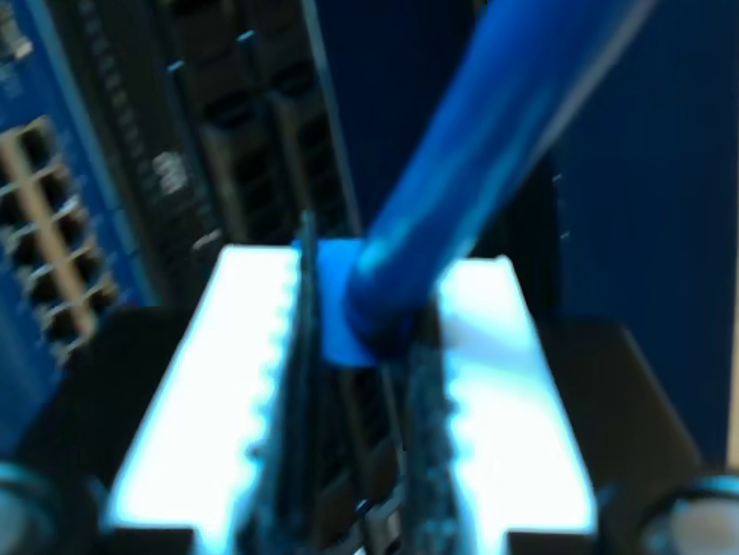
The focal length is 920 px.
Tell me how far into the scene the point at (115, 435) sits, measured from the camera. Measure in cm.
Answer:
7.4 centimetres
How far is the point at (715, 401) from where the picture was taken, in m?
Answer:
0.442 metres
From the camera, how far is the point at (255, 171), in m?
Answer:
0.309 metres
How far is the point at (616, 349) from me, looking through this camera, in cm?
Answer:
8.7 centimetres
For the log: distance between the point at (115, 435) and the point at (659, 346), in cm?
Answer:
41.5 centimetres
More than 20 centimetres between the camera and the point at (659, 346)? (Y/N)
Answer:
Y
